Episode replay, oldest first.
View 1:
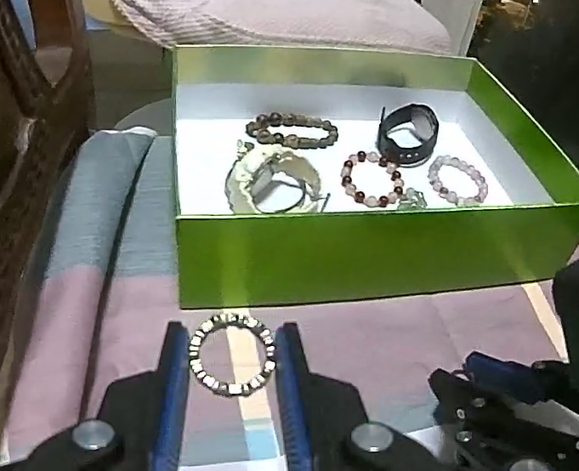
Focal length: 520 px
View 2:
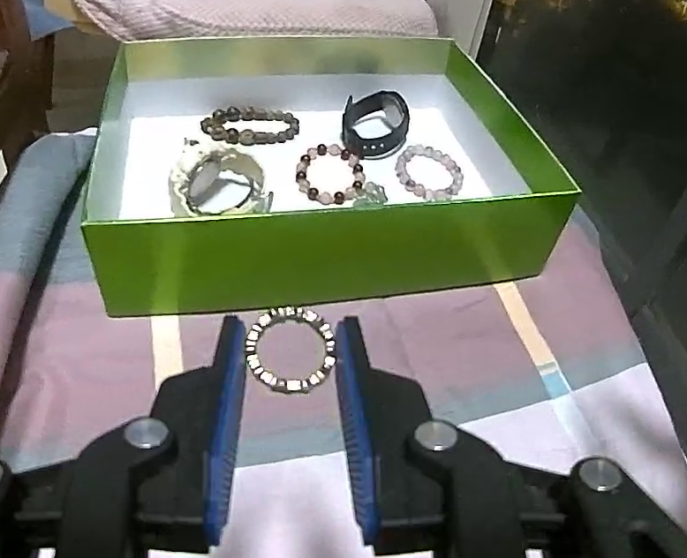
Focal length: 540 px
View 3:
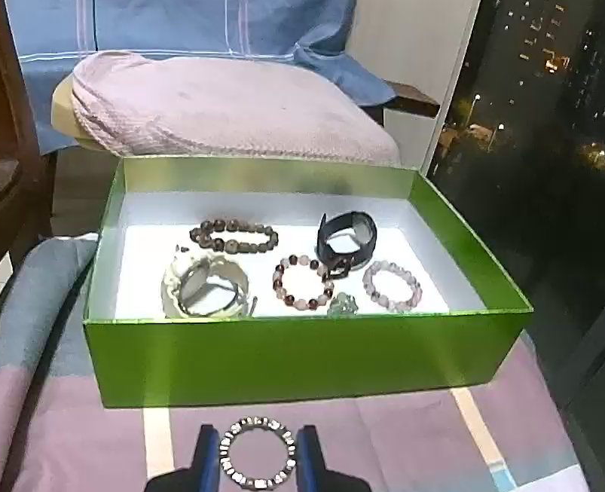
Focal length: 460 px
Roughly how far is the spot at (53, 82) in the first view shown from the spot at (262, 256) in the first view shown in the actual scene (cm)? 15.9
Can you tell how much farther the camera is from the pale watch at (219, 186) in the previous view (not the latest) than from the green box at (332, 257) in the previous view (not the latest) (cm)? 8.0
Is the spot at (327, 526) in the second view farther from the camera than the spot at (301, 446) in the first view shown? Yes
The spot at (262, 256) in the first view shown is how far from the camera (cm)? 27.5
